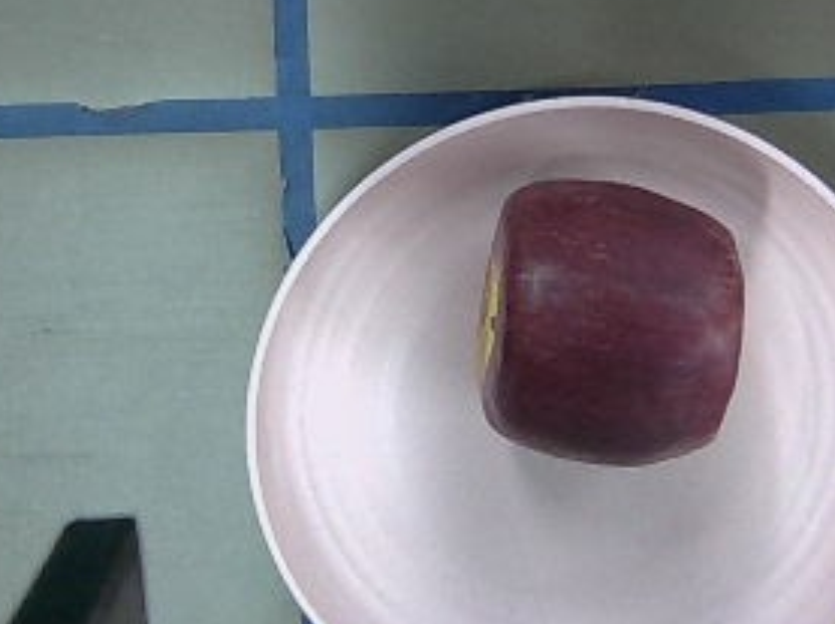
Q: Does a rightward nudge carry the dark red apple toward the centre or away from the centre of the image?
A: away from the centre
Q: If a camera's view just spans the dark red apple, would the pale pink plate seen at [541, 601] at that same distance fit inside it too?
A: no
Q: If you could just squeeze the dark red apple through an opening, would the pale pink plate seen at [541, 601] make it through that same opening?
A: no
Q: A card covers exactly one half of the image, left or right. Which half must it be if the dark red apple is showing?
A: left
